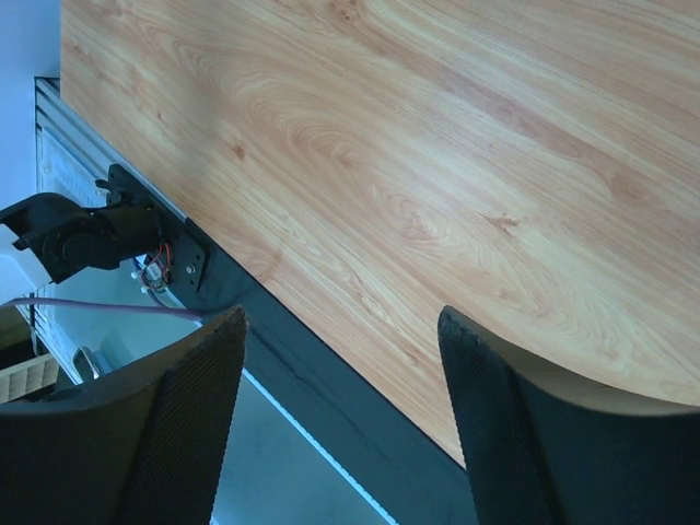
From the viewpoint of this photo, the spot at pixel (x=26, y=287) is 15.8 inches away.
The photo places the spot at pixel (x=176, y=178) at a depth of 19.4 inches.
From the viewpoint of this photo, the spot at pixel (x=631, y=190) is 9.6 inches away.
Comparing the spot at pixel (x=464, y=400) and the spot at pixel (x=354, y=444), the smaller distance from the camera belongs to the spot at pixel (x=464, y=400).
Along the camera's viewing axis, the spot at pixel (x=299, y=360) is 17.9 inches out.
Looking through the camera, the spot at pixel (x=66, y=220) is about 16.3 inches away.
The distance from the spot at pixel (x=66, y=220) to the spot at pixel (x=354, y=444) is 14.5 inches.
